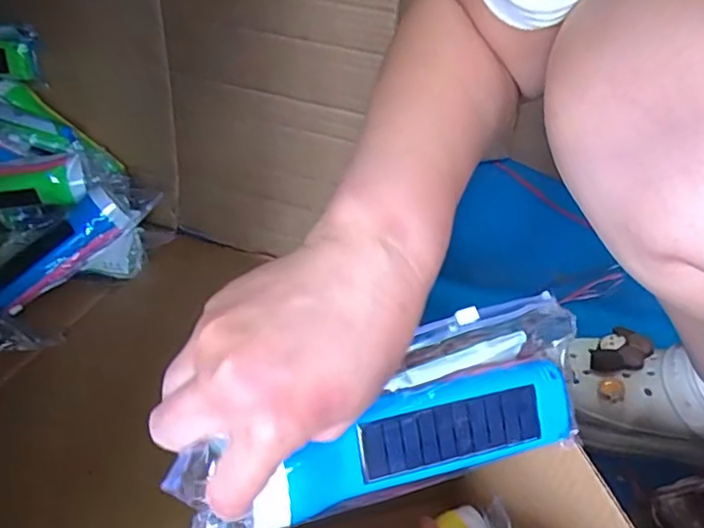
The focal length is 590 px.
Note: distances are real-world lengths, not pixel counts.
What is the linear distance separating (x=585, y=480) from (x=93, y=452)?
0.393 metres

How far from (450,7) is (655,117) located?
0.148 m

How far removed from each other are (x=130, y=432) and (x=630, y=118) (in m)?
0.462

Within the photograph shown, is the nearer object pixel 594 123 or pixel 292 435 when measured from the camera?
pixel 292 435

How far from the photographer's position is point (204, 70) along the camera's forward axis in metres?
0.619

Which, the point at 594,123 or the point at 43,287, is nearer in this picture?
the point at 594,123

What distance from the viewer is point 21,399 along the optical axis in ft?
1.727

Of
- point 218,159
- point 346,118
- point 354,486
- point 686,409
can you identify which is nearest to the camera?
point 354,486

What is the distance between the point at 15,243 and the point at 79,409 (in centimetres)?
21.8

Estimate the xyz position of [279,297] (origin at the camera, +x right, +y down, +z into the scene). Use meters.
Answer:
(-0.027, 0.013, 0.223)

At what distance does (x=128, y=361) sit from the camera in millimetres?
579

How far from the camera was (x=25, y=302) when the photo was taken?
23.33 inches

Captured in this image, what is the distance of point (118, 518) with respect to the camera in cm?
45.0

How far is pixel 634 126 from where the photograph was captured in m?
0.227

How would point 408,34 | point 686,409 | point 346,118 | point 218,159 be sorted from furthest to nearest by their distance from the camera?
point 218,159 → point 346,118 → point 686,409 → point 408,34

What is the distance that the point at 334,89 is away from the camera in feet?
1.888

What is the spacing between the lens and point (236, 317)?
219 millimetres

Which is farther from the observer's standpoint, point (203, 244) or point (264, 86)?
point (203, 244)

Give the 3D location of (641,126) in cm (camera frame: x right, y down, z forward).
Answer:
(11.1, -5.3, 22.4)

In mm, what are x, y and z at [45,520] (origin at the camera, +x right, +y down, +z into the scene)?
(-230, 192, 442)

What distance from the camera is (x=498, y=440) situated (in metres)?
0.284

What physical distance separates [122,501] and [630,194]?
427 millimetres

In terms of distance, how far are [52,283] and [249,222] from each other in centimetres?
21.5
